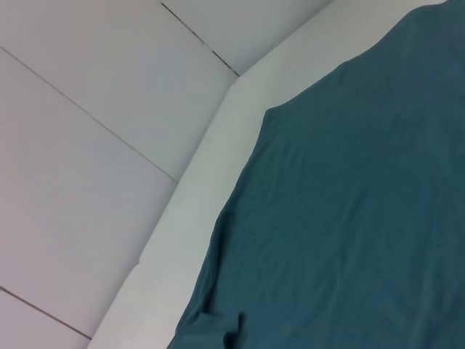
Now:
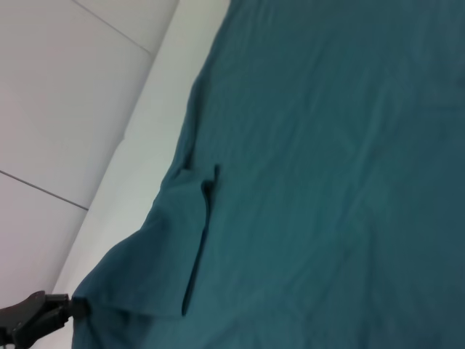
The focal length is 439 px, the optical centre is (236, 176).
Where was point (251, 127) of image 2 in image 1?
[281, 275]
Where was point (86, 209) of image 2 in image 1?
[90, 338]
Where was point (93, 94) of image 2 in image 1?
[113, 217]
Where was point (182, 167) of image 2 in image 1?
[201, 310]
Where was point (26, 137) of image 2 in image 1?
[40, 258]
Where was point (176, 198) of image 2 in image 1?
[193, 348]
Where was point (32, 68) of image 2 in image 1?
[57, 189]
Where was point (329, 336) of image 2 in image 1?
out of view
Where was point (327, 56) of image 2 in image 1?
[364, 209]
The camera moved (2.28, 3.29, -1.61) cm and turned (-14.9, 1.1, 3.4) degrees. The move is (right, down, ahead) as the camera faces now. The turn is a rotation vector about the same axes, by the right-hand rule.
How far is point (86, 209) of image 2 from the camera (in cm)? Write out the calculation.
In image 1: (90, 338)
Lens distortion: small
Without the rotation = (90, 338) rotated by (14.9, -1.1, -3.4) degrees = (96, 226)
Parallax in y = 226 - 209 = 17 px
Pixels from centre = 226 - 176 = 50 px
Depth = (focal length * move down - pixels from centre * move ahead) / parallax = (439 * 3.29 - 50 * (-1.61)) / 17 = (1444.31 - (-80.5)) / 17 = 1524.81 / 17 = 89.7 cm
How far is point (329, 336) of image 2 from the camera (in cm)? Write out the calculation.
In image 1: out of view, so can't triangulate
Estimated depth ~ 27.8 cm
